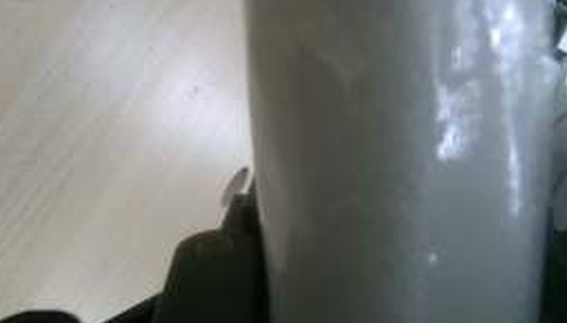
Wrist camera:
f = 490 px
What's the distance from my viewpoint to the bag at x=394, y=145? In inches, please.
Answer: 2.5
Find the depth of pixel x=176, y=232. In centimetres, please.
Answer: 46.5
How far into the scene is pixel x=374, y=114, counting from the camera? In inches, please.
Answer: 2.5
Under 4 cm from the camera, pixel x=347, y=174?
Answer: No
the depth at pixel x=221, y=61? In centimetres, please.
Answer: 35.9
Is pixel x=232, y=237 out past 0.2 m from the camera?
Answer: No
